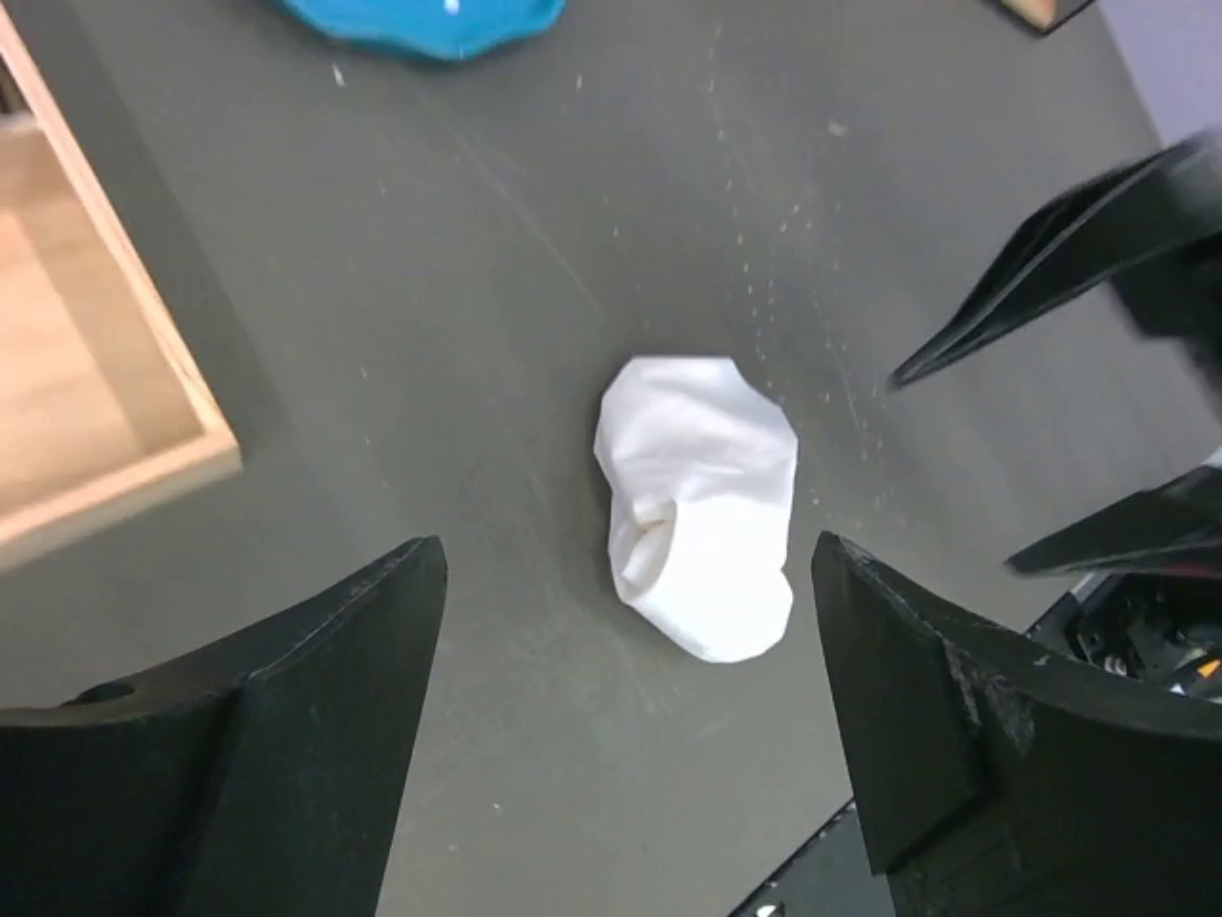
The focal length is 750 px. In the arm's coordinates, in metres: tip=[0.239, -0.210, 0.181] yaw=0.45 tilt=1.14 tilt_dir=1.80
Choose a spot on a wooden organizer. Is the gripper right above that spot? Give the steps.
Wooden organizer: pixel (111, 425)
Going straight down, the gripper lands at: (452, 591)
Error right in the picture ≈ -0.124 m
Error up in the picture ≈ 0.054 m
Picture right, in the arm's axes = (cos(yaw), sin(yaw)) = (cos(0.45), sin(0.45)) = (0.900, 0.435)
Picture up, in the arm's axes = (-sin(yaw), cos(yaw)) = (-0.435, 0.900)
Move = error right · picture right + error up · picture up = -0.124 · (0.900, 0.435) + 0.054 · (-0.435, 0.900) = (-0.135, -0.005) m
Goal = tip + move = (0.239, -0.210) + (-0.135, -0.005) = (0.104, -0.215) m
Distance to move = √((-0.135)² + (-0.005)²) = 0.135 m
Lined up (within 0.02 m)? 0.135 ≥ 0.02, so no
